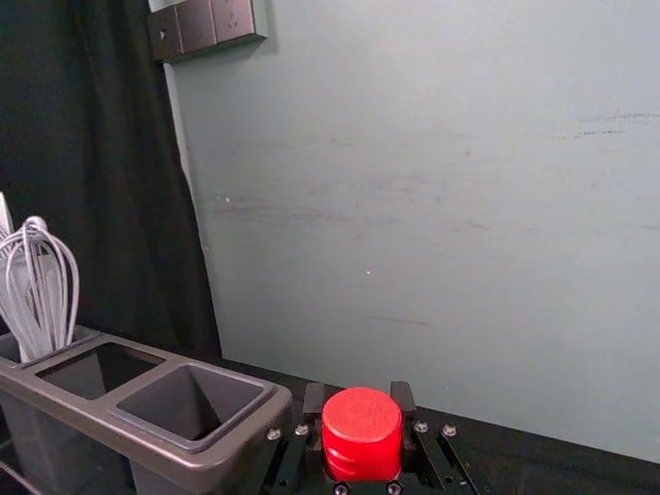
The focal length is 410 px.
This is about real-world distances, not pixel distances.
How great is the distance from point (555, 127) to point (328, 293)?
486 mm

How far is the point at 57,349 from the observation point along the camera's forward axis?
261 millimetres

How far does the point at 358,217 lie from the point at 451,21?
1.119 feet

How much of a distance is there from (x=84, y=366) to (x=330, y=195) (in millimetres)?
558

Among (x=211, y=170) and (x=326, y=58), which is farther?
(x=211, y=170)

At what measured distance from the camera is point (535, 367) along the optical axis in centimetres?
66.6

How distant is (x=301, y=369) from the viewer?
91.4 cm

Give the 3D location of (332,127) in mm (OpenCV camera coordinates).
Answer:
(6, -216, 725)

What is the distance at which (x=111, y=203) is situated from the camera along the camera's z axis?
32.87 inches

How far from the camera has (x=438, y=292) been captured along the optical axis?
0.712 m

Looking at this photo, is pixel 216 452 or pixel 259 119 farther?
pixel 259 119

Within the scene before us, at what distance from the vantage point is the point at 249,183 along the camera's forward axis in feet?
2.783

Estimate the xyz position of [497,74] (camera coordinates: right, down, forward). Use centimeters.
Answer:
(24.2, -25.0, 58.0)

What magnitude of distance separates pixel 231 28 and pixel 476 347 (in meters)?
0.711

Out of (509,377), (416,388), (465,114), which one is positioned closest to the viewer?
(465,114)

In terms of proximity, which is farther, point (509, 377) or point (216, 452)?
point (509, 377)

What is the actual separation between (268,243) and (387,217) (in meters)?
0.276

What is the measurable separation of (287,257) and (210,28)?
1.495 feet

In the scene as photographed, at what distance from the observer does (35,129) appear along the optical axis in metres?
0.731

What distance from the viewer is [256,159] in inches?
32.41

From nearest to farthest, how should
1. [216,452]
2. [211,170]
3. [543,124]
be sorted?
[216,452], [543,124], [211,170]

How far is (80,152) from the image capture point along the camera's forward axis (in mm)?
784

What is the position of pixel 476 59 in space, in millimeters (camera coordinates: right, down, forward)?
(215, -276, 587)
